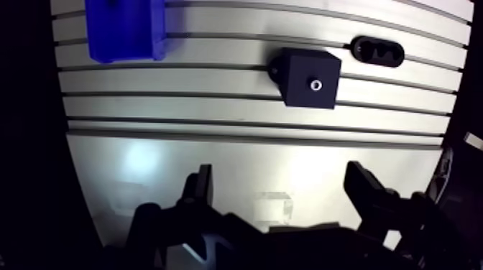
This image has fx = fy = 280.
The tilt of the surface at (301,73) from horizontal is 3 deg.
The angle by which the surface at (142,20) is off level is 1 deg.
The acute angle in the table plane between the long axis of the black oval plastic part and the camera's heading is 86 deg.
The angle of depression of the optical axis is 65 deg.
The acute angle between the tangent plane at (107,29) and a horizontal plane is 85 deg.
